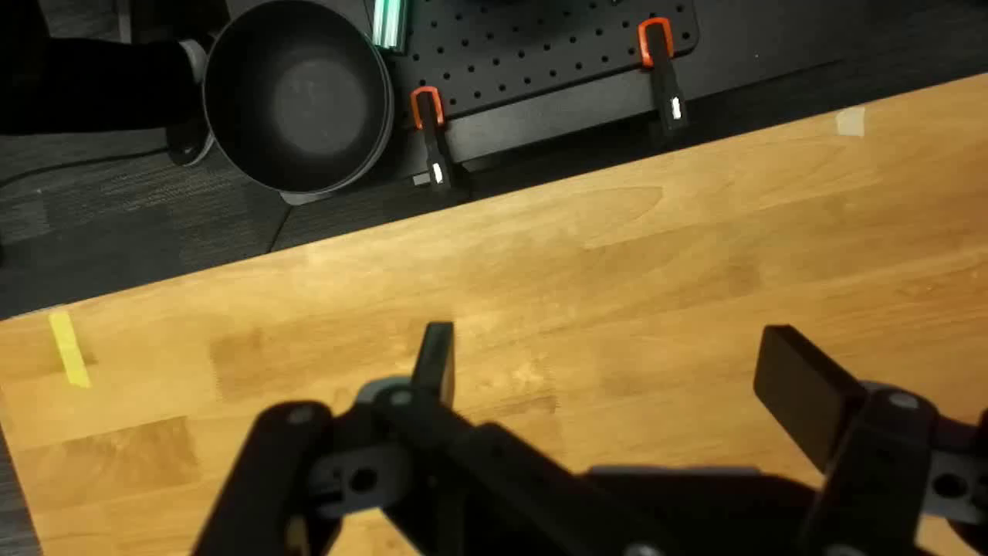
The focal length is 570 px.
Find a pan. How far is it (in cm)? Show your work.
Position in the image: (309, 100)
Endpoints: (232, 163), (363, 33)
Apparent size = √((363 − 232)² + (163 − 33)²) = 185 px
Actual size ≈ 17.7 cm
Distance from the camera = focal length × actual size / apparent size = 570 × 17.7 / 185 = 54.5 cm
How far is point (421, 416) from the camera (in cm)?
11.0
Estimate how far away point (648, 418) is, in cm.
56.3
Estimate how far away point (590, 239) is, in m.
0.548
